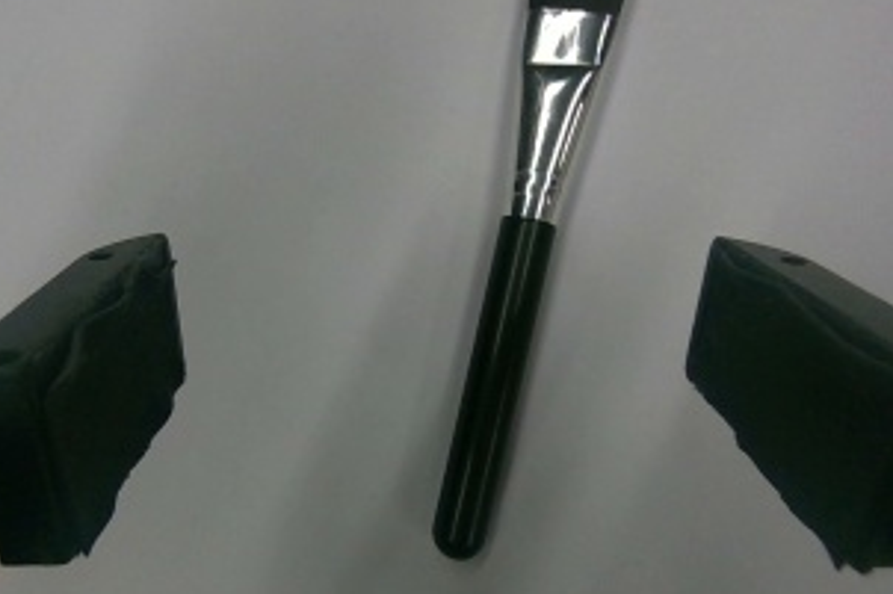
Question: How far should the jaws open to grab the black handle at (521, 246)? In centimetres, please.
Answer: 1.2 centimetres

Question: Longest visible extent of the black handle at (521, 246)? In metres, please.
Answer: 0.077 metres

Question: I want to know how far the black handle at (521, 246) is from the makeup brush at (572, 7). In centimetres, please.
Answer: 5.3 centimetres

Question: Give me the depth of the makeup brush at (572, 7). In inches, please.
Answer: 5.4 inches

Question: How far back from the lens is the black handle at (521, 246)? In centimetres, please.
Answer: 13.9 centimetres

